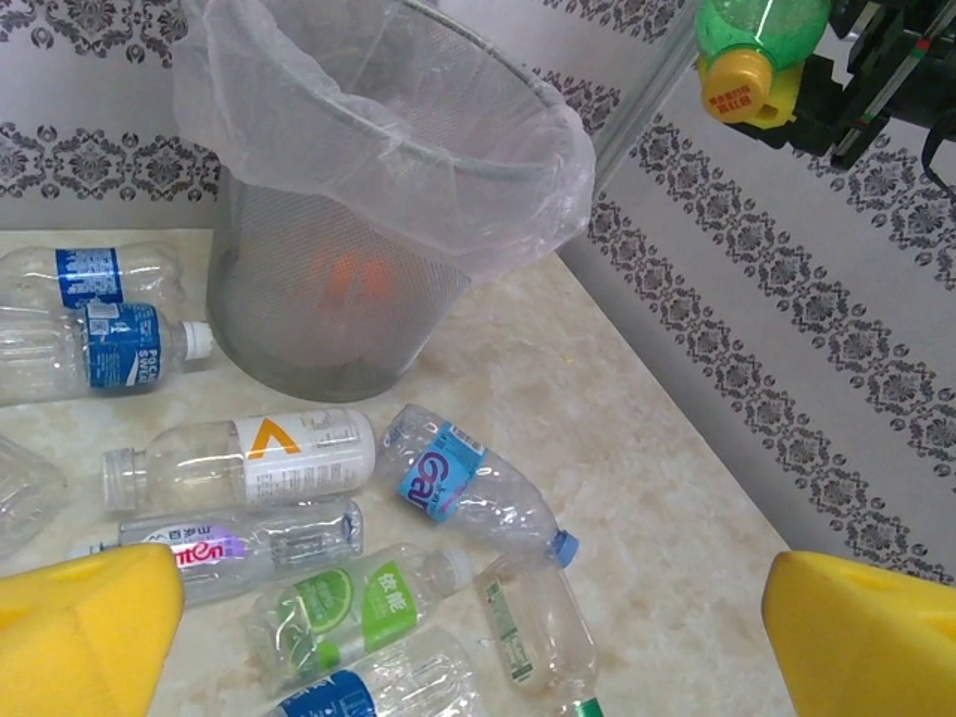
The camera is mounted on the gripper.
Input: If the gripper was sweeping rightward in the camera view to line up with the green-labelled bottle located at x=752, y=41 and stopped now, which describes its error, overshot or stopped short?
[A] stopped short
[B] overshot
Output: A
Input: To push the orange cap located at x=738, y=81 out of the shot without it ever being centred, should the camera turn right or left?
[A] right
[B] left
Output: B
